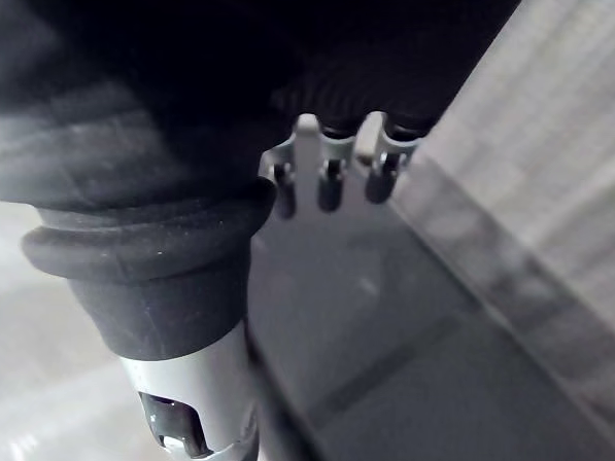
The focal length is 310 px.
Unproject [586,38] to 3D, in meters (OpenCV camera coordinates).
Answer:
(0.410, -0.282, 0.463)

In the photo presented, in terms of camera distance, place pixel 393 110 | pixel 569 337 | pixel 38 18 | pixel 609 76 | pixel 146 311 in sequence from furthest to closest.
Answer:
1. pixel 569 337
2. pixel 609 76
3. pixel 393 110
4. pixel 146 311
5. pixel 38 18

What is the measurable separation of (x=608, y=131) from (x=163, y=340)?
64.6 centimetres

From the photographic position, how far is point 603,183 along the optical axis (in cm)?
48.2

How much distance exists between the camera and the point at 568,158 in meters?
0.510

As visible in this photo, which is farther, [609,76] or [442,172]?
[442,172]

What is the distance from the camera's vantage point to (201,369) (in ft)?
0.233

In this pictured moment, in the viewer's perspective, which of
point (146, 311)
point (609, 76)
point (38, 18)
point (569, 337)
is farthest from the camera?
point (569, 337)

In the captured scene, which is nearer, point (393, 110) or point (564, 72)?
point (393, 110)

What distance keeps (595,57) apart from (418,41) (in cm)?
60.4

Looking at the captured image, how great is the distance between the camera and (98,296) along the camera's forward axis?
0.056 m

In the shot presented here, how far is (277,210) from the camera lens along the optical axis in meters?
0.148

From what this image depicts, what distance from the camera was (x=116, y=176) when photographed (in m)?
0.045

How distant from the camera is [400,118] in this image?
0.088 metres

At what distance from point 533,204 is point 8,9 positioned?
68.0 cm

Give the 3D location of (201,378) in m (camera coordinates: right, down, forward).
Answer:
(-0.025, 0.035, 0.072)

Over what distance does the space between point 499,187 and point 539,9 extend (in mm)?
284

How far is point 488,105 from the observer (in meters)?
0.581

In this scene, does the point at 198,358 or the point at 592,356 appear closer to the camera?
the point at 198,358

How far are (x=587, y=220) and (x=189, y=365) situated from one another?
64.8cm

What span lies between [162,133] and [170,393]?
0.061m

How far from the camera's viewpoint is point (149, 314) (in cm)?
6.0

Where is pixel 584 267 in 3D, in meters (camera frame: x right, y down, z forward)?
(0.461, 0.061, 0.520)
